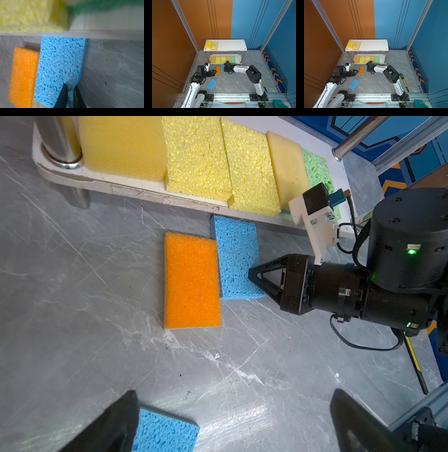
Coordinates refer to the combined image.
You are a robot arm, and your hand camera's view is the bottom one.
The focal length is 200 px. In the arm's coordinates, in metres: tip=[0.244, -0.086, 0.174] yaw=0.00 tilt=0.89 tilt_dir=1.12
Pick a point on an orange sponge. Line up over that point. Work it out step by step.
Orange sponge: pixel (191, 280)
Where the gripper would land: (167, 375)
Gap right in the image ≈ 0.015 m
Gap up in the image ≈ 0.106 m
Image right, in the arm's axes = (cos(yaw), sin(yaw)) = (cos(0.00), sin(0.00)) = (1.000, 0.000)
Image up, in the arm's axes = (-sin(yaw), cos(yaw)) = (0.000, 1.000)
Move = gap right × image right + gap up × image up = 0.015 × (1.000, 0.000) + 0.106 × (0.000, 1.000) = (0.015, 0.106) m
Goal = tip + move = (0.244, -0.086) + (0.015, 0.106) = (0.259, 0.020) m
Distance to move = √(0.015² + 0.106²) = 0.107 m
Already lined up (within 0.02 m)? 0.107 ≥ 0.02, so no
